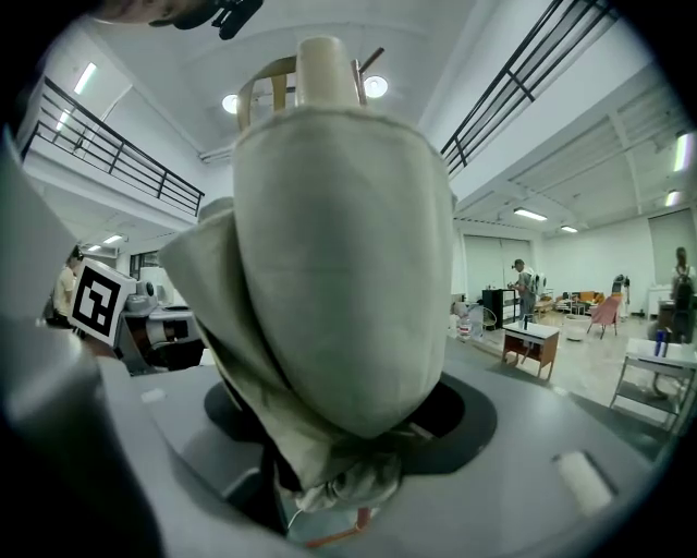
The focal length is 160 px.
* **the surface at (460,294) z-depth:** 3.33 metres
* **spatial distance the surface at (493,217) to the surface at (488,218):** 0.14 metres
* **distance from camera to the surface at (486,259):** 3.42 metres
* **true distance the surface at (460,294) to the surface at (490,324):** 0.94 metres
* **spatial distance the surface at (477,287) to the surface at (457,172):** 2.63 metres
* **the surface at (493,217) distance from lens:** 2.97 metres
